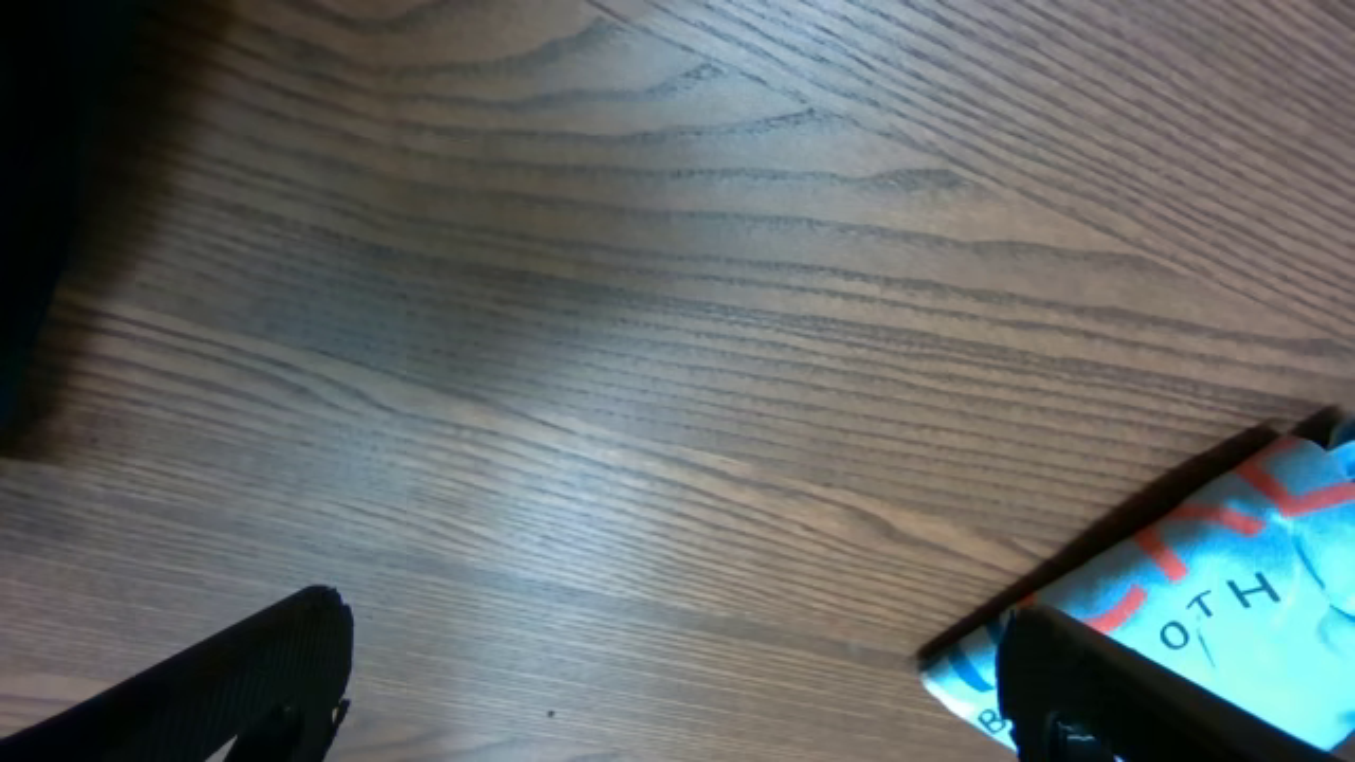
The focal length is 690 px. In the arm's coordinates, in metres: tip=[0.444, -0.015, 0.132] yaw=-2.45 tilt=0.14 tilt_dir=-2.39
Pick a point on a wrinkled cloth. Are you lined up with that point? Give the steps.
Wrinkled cloth: at (1220, 591)
Where the gripper would land: (615, 301)
Gap right in the image ≈ 0.224 m
Gap up in the image ≈ -0.109 m
Image right, in the arm's axes = (cos(yaw), sin(yaw)) = (cos(-2.45), sin(-2.45)) = (-0.770, -0.638)
Image up, in the arm's axes = (-sin(yaw), cos(yaw)) = (0.638, -0.770)
Move = gap right * image right + gap up * image up = 0.224 * (-0.770, -0.638) + (-0.109) * (0.638, -0.770) = (-0.242, -0.059) m
Goal = tip + move = (0.444, -0.015) + (-0.242, -0.059) = (0.202, -0.074) m
Length of the move = sqrt((-0.242)^2 + (-0.059)^2) = 0.249 m
Lined up (within 0.02 m)? 0.249 >= 0.02, so no
